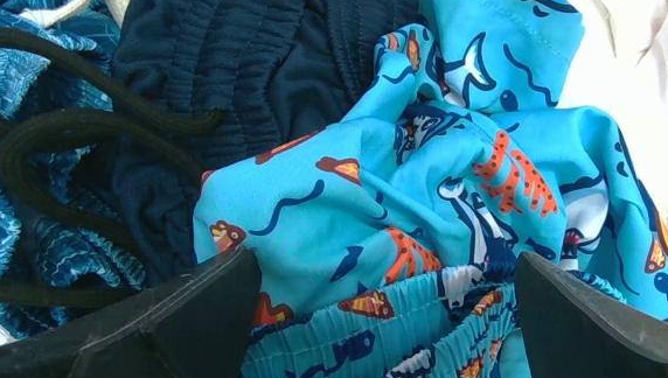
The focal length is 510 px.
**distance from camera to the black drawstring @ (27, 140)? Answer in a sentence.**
The camera is 15.4 cm from the black drawstring @ (27, 140).

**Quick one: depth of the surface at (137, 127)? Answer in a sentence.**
The depth is 16.8 cm.

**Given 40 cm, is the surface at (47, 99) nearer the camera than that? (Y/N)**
Y.

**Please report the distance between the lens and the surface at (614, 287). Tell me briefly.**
Close to 21.3 cm.

